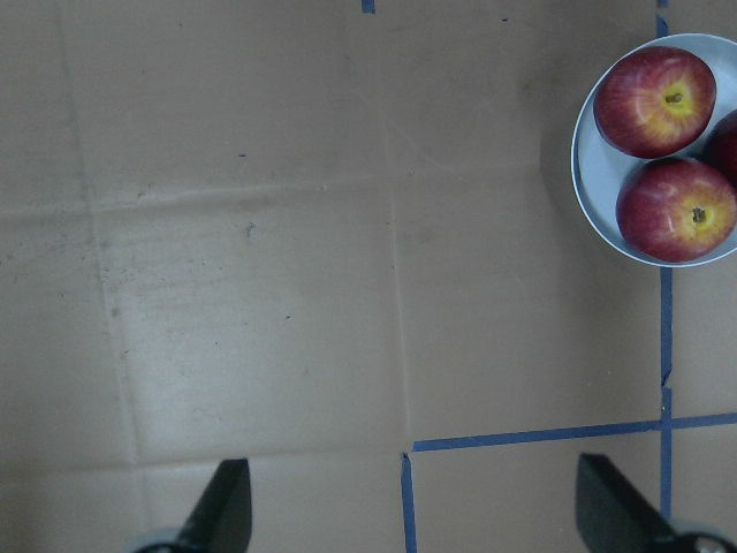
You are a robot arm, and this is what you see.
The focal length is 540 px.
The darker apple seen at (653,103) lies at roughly 14.5 inches from the camera.
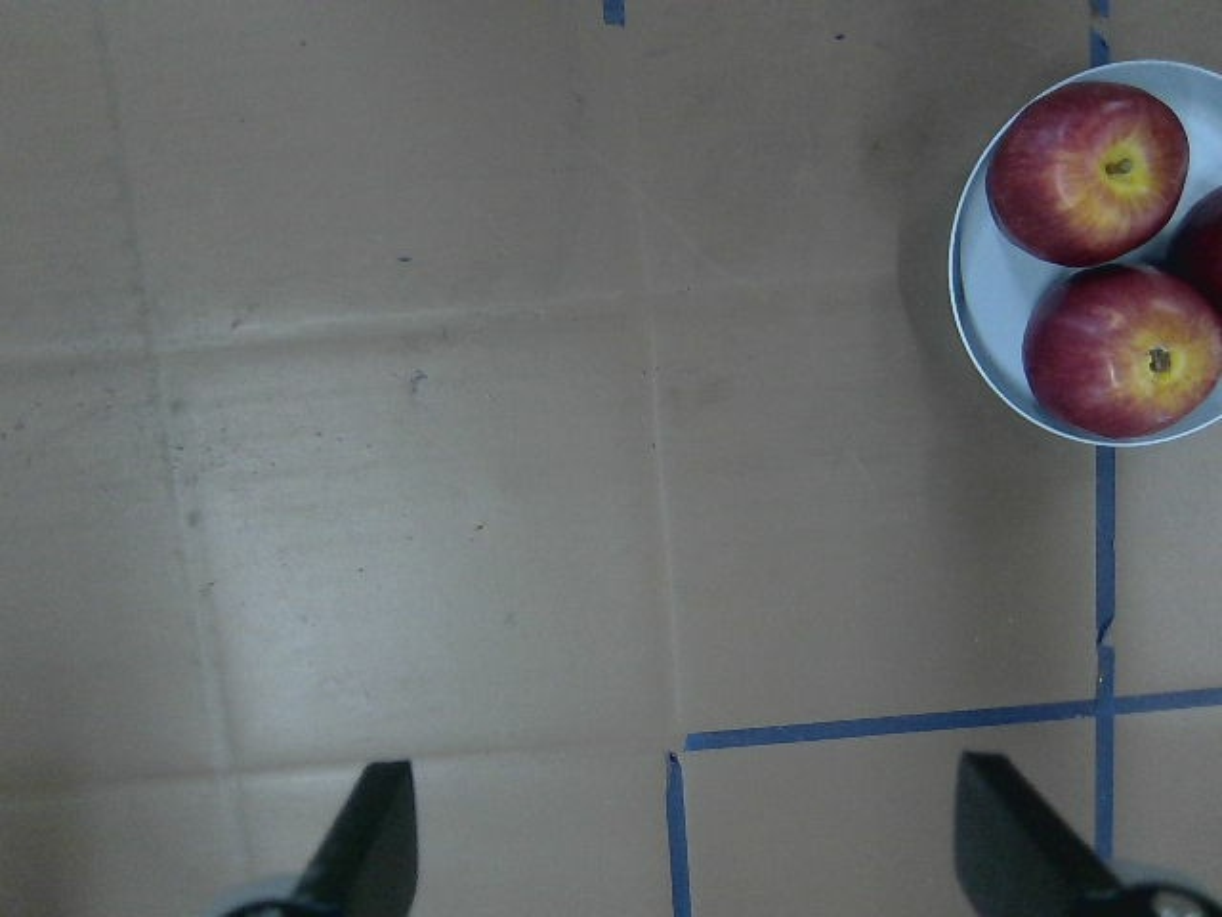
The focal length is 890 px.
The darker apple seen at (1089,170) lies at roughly 14.5 inches from the camera.
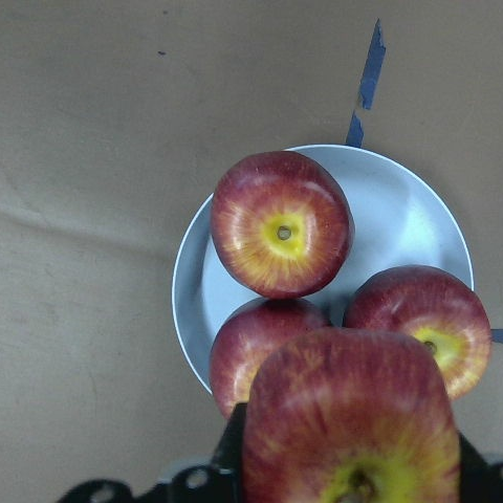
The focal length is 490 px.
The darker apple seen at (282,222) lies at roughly 9.4 inches from the camera.
